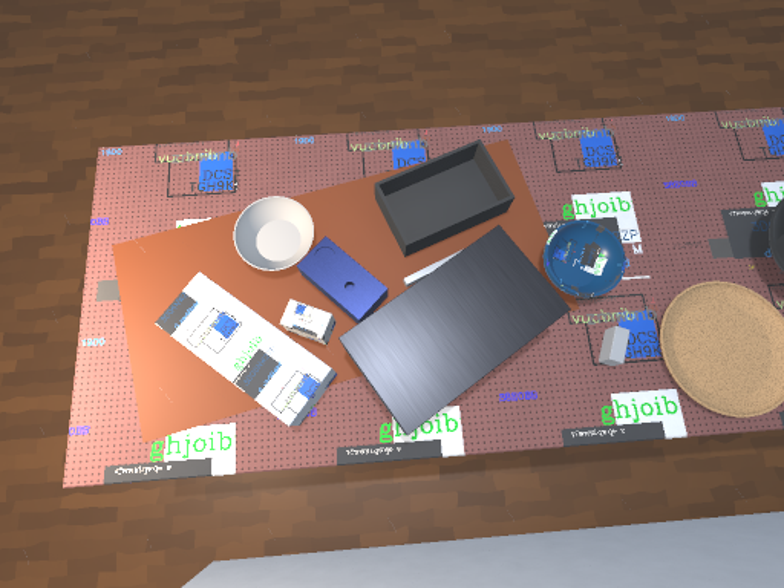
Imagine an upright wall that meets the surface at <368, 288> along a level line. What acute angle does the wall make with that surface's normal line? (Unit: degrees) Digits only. 0
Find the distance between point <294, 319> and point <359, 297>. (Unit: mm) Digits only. 94
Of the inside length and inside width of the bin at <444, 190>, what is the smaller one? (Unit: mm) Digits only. 100
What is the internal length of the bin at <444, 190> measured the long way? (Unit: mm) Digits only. 171
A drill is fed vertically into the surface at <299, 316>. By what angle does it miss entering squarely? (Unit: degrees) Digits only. 0
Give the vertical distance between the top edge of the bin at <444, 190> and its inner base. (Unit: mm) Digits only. 45
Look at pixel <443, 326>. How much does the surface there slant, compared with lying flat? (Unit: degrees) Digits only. 0
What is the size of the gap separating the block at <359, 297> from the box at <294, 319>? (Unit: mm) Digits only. 19
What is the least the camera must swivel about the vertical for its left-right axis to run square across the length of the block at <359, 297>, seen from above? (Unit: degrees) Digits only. 51
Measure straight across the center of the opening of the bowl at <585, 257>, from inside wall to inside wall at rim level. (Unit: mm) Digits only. 110
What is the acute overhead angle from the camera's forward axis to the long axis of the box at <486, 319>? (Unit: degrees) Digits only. 51
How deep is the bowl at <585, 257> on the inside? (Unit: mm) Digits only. 39
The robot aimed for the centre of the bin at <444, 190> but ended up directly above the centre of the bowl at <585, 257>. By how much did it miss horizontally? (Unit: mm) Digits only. 229
